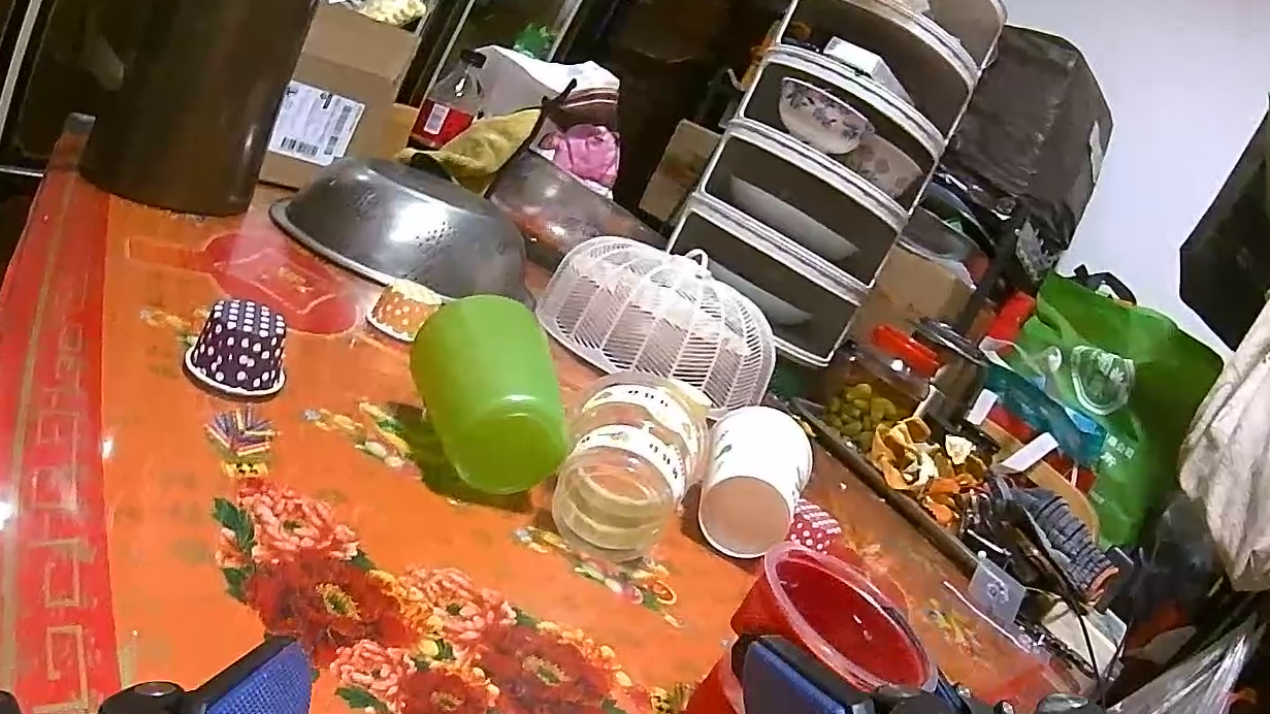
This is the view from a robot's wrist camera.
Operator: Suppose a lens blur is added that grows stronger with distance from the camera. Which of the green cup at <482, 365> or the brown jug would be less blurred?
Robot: the green cup
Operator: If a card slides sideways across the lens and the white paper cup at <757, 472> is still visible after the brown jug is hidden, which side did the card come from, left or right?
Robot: left
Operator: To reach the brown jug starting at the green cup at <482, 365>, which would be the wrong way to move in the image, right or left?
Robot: right
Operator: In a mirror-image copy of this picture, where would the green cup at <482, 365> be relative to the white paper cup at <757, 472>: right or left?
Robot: right
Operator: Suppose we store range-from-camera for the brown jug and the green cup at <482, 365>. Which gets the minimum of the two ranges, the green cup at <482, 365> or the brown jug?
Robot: the green cup
